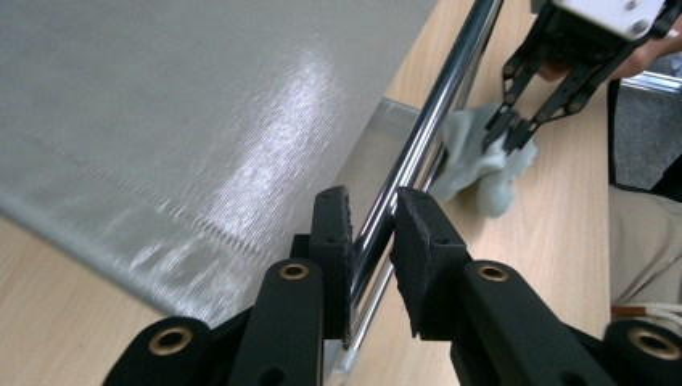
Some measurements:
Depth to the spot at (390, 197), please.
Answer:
The distance from the camera to the spot at (390, 197) is 11.1 cm.
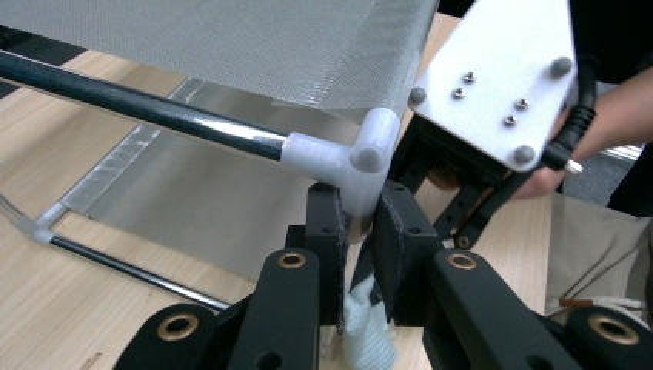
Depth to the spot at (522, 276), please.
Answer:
The distance from the camera to the spot at (522, 276) is 28.6 cm.
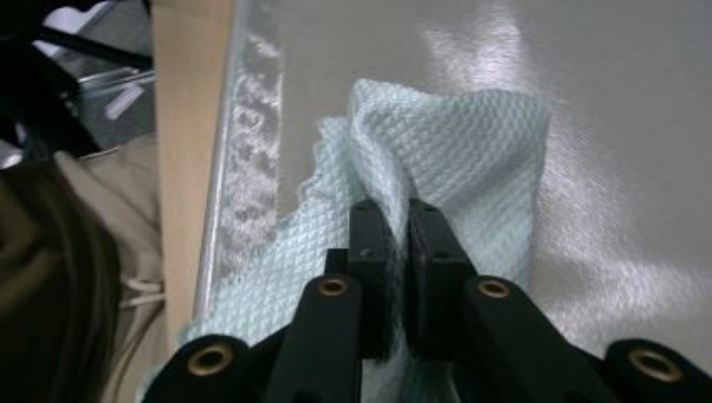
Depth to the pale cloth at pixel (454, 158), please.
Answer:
The distance from the camera to the pale cloth at pixel (454, 158) is 14.5 cm.
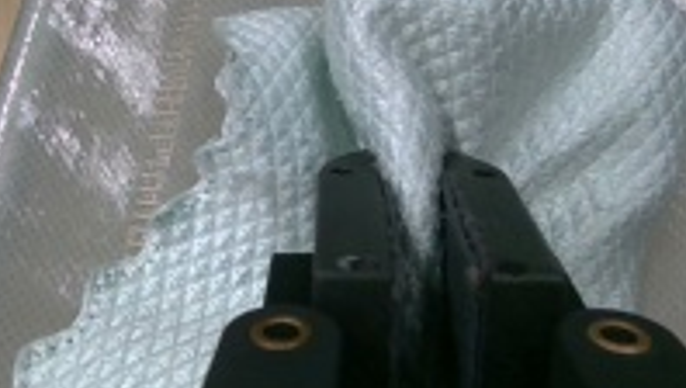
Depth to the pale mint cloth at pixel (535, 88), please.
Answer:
The distance from the camera to the pale mint cloth at pixel (535, 88) is 16.1 cm.
